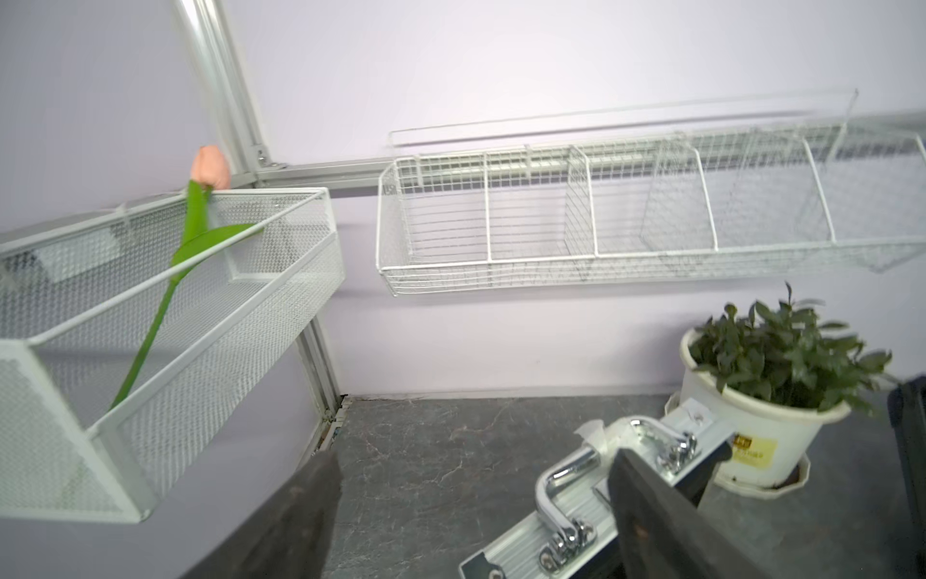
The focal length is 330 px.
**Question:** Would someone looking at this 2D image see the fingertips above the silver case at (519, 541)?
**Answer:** yes

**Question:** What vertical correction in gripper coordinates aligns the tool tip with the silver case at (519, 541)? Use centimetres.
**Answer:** 10.3 cm down

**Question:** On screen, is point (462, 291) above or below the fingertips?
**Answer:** above

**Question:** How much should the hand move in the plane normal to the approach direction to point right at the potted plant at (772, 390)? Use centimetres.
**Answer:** 33.6 cm to the right, 17.0 cm down

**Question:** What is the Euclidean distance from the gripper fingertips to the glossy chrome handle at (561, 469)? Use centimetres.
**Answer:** about 11.9 cm

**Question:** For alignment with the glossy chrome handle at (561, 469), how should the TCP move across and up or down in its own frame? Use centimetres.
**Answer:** 5.4 cm to the right, 8.6 cm down

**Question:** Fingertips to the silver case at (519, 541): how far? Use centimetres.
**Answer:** about 11.2 cm

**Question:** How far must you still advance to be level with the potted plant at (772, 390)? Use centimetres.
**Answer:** about 20.7 cm

